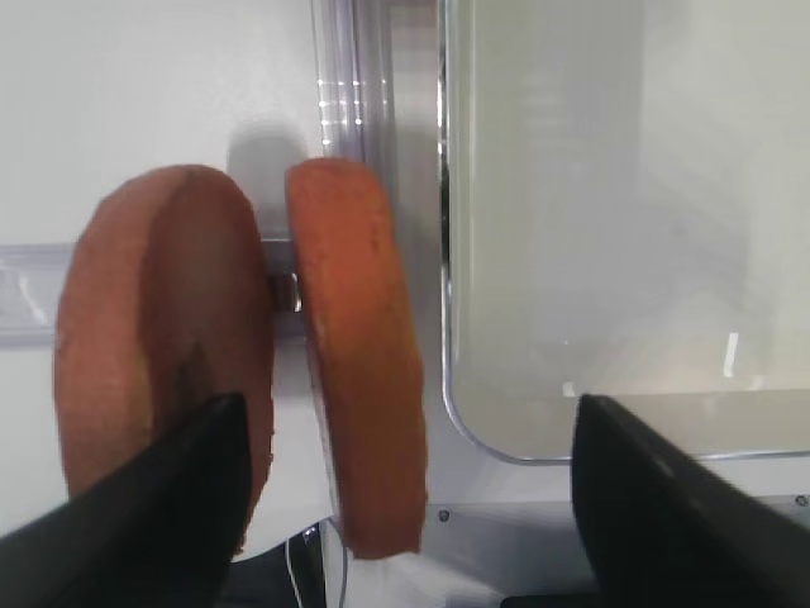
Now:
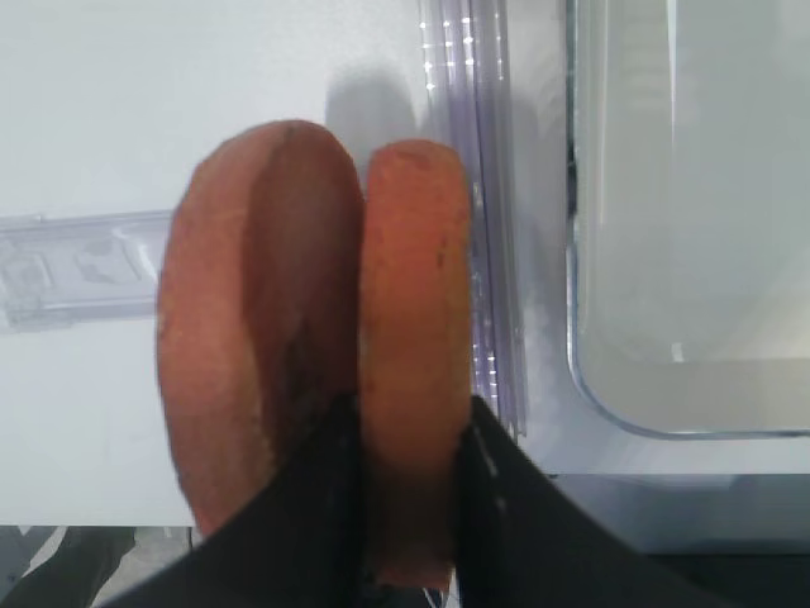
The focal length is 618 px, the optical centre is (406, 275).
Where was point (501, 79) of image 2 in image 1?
[388, 138]
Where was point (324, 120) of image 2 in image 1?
[225, 166]
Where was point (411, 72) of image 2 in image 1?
[309, 131]
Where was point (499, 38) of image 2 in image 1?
[385, 102]
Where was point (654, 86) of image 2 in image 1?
[516, 156]
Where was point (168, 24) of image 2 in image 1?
[77, 68]
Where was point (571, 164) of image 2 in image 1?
[445, 216]
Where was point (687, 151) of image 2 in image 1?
[543, 211]
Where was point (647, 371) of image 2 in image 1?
[512, 403]
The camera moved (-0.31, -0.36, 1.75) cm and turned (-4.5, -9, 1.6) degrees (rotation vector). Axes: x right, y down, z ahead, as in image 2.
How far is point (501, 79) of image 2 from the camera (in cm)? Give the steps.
Same point in image 1: (388, 138)
Lens distortion: small
With the camera's turn undone = (388, 138) rotated by (4.5, 9, -1.6) degrees = (482, 84)
Disparity in x = 482 − 501 = -19 px
Pixels from centre = 482 − 406 = 76 px
Depth = (focal length × move right − pixels from centre × move ahead) ÷ disparity = (618 × (-0.31) − 76 × 1.75) ÷ (-19) = (-191.58 − 133) ÷ (-19) = -324.58 ÷ (-19) = 17.1 cm
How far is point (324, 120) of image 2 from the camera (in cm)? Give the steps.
Same point in image 1: (225, 166)
Lens distortion: small
With the camera's turn undone = (225, 166) rotated by (4.5, 9, -1.6) degrees = (321, 123)
Disparity in x = 321 − 324 = -3 px, too small to triangulate
Depth ≈ 17.7 cm
